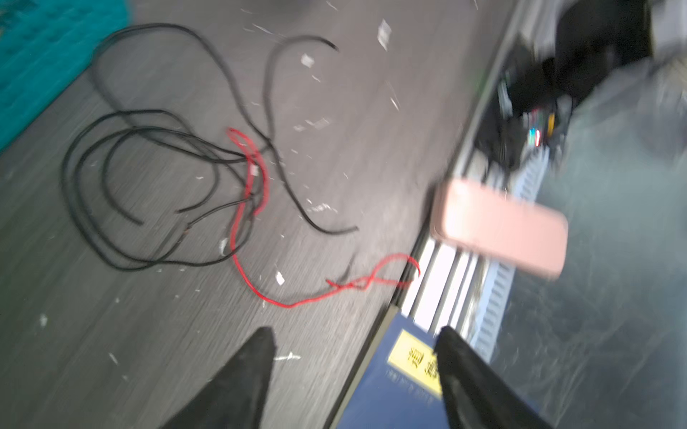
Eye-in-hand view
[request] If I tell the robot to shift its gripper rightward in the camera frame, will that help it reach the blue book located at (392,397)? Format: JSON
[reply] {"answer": "yes"}
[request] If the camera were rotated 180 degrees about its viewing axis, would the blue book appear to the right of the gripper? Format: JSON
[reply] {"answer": "no"}
